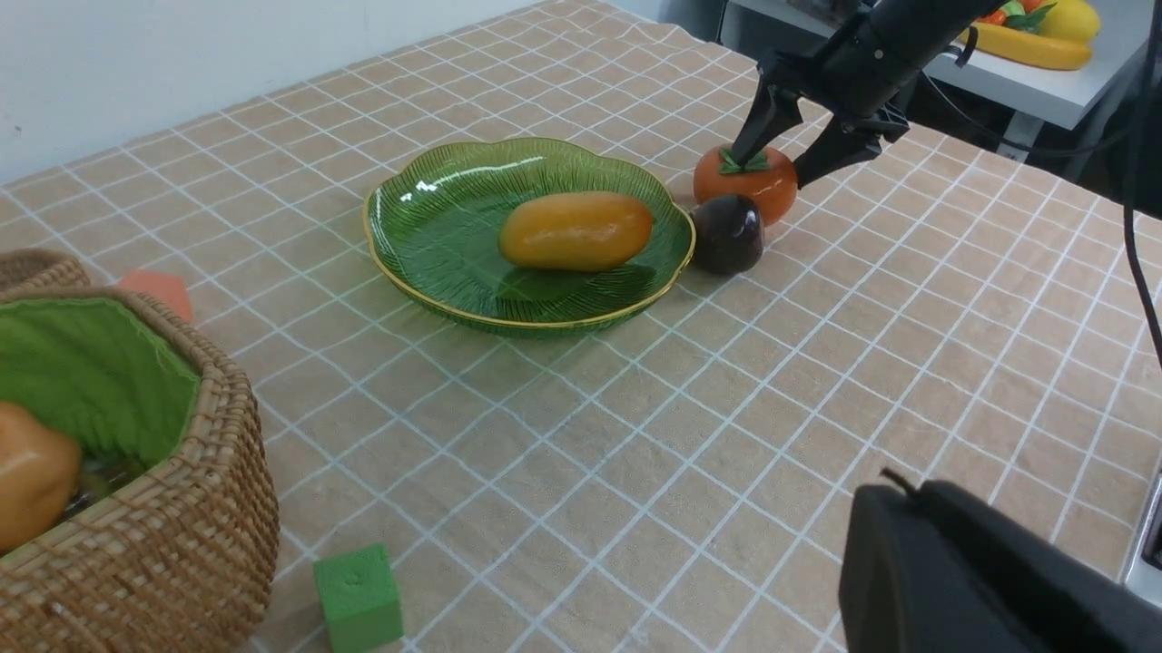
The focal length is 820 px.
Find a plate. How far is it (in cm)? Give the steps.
Location: (438, 209)
Opposite edges: (370, 249), (693, 224)
Size in pixels = √((693 − 370)² + (249 − 224)²) = 324 px
True size ≈ 24.6 cm
Depth = focal length × true size / size in pixels = 820 × 24.6 / 324 = 62.3 cm
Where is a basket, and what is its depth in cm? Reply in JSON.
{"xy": [142, 579], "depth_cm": 32.4}
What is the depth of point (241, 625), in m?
0.40
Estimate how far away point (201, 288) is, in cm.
59.2
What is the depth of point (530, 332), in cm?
56.6
